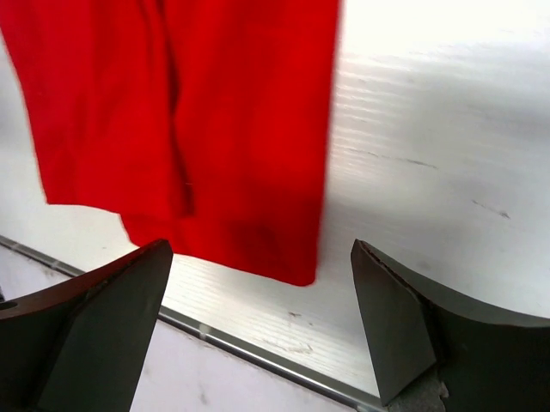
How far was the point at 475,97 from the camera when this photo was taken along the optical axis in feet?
0.409

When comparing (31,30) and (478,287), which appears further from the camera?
(31,30)

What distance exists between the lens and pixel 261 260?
19.2cm

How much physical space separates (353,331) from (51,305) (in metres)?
0.163

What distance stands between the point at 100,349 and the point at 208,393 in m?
0.229

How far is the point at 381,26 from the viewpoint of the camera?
0.127 m

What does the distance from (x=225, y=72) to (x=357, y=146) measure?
0.070 meters

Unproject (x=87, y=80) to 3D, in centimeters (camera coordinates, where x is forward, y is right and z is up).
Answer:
(19.2, -10.8, 7.6)

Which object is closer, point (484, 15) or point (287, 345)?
point (484, 15)

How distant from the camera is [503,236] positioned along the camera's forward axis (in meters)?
0.142

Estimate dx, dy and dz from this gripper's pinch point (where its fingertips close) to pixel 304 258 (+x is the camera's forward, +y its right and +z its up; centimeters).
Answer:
(3.1, 2.2, -0.9)

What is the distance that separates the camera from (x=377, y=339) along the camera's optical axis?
0.377 ft

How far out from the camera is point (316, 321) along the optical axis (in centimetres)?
20.6

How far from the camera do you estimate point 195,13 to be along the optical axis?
15.0 centimetres

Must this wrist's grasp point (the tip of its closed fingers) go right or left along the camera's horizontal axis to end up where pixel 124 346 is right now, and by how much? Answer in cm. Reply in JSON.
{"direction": "left", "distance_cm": 4.1}

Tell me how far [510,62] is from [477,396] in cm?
11.1

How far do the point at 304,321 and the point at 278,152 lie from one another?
109 mm

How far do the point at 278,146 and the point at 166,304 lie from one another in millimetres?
168

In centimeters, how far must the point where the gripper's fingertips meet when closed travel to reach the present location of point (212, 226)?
5.6

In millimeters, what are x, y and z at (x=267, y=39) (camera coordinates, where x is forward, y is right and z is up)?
(143, -3, 74)

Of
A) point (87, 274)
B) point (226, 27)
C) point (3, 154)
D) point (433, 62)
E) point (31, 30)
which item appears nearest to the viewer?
point (87, 274)

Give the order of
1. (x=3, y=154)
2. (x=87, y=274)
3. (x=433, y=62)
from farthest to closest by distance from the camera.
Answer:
(x=3, y=154) → (x=433, y=62) → (x=87, y=274)

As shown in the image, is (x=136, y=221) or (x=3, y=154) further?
(x=3, y=154)

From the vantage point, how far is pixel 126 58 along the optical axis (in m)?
0.175

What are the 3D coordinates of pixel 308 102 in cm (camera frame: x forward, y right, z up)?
(14.9, 1.4, 4.8)

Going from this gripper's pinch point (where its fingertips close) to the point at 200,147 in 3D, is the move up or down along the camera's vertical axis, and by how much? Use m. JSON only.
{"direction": "up", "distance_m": 0.050}

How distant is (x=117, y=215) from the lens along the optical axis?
239 mm
